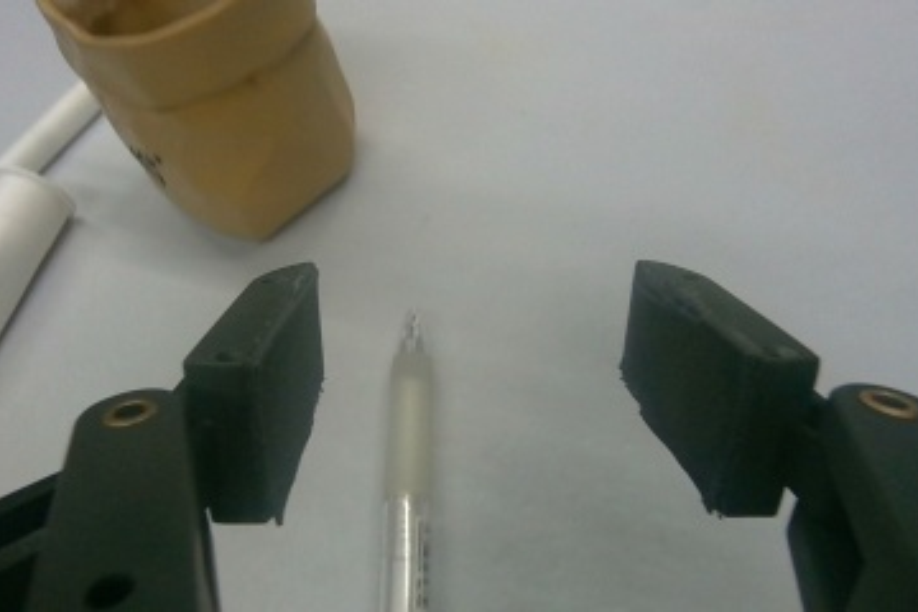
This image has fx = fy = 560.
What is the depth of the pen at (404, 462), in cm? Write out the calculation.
Physical size ≈ 1.2 cm
Edges: (386, 462), (432, 463)
Size in the image = sqrt((432 - 386)^2 + (463 - 462)^2) = 46 px
Distance = focal length * physical size / size in the image = 560 * 1.2 / 46 = 14.6 cm
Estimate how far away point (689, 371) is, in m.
0.083
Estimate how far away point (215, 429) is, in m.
0.073
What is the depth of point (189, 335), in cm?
17.6
